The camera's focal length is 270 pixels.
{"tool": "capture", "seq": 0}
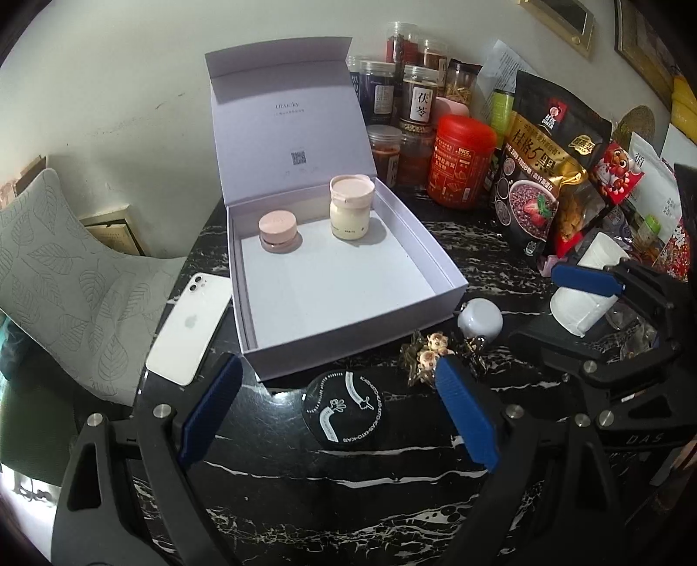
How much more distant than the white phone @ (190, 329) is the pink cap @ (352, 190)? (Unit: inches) Depth difference is 2.3 inches.
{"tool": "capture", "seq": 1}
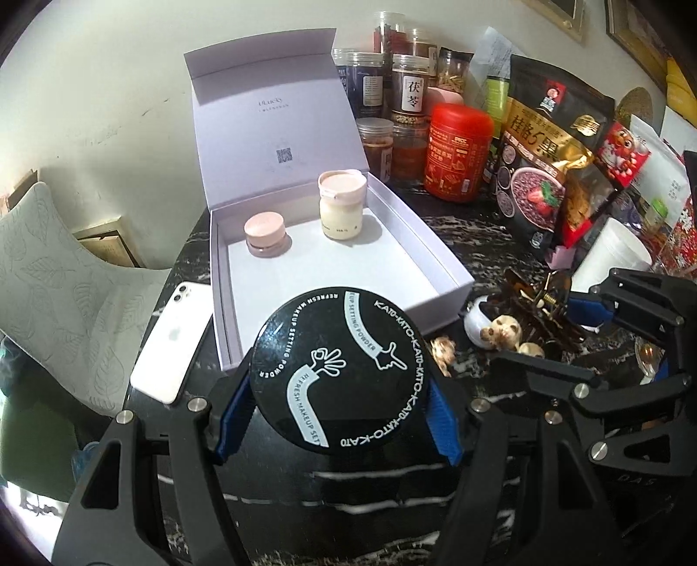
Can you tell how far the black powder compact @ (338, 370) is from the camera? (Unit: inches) About 3.6 inches.
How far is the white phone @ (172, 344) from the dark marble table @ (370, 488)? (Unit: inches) Somewhere around 9.2 inches.
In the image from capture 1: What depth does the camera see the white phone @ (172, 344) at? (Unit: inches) The camera is 9.3 inches from the white phone @ (172, 344).
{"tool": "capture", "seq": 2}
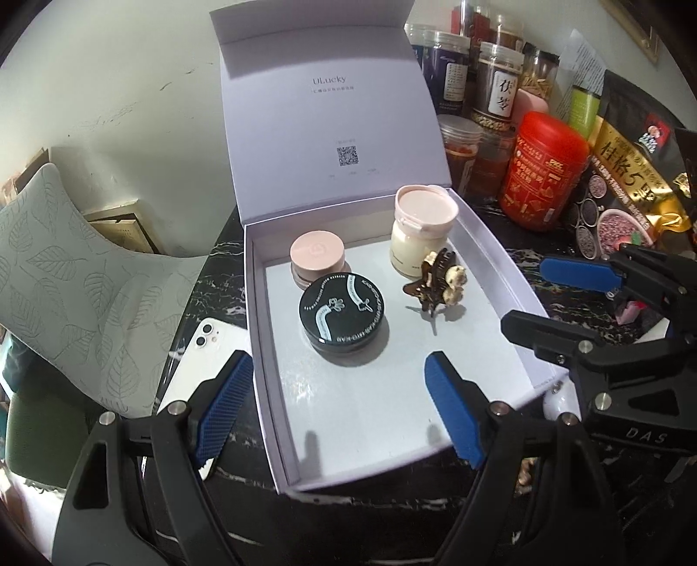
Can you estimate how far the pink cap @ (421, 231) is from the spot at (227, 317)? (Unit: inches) Estimated: 7.8 inches.
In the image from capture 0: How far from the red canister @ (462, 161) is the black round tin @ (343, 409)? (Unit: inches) It's about 15.0 inches.
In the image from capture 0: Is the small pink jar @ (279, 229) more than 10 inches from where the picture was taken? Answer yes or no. yes
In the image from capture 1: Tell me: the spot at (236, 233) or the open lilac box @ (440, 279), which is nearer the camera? The open lilac box @ (440, 279) is nearer the lens.
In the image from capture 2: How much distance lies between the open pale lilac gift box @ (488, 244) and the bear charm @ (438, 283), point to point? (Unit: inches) Just about 3.0 inches.
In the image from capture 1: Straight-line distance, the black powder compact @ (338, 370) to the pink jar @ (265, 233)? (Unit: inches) They're about 9.7 inches apart.
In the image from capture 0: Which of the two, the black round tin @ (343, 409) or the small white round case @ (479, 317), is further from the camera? That's the small white round case.
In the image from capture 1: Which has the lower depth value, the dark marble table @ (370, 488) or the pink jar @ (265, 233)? It's the dark marble table.
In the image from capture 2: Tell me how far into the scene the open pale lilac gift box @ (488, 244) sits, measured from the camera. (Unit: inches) 9.1 inches from the camera.
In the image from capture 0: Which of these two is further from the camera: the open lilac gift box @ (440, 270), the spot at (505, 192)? The spot at (505, 192).
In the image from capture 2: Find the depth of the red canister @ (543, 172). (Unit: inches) Its depth is about 9.4 inches.
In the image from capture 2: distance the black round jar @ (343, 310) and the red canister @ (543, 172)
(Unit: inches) Looks like 11.5 inches.
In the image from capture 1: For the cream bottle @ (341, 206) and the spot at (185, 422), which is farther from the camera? Looks like the cream bottle @ (341, 206).
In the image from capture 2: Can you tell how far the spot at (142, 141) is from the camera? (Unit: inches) Around 17.2 inches.
